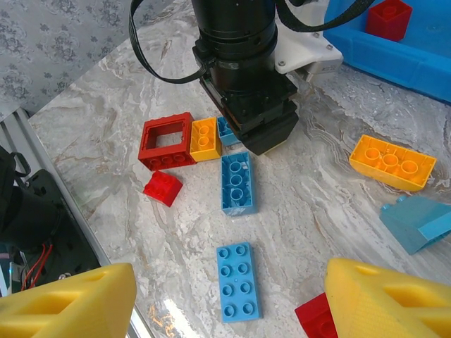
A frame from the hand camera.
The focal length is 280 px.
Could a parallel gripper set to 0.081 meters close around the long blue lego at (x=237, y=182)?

Yes

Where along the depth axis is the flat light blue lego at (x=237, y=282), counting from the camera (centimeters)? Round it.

That's 24 centimeters.

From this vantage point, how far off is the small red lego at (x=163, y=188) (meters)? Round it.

Estimated at 0.31 meters.

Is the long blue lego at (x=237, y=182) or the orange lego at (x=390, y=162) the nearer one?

The nearer one is the orange lego.

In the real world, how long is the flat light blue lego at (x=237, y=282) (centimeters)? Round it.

6 centimeters, roughly.

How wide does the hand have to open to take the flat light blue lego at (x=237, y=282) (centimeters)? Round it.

Somewhere near 3 centimeters.

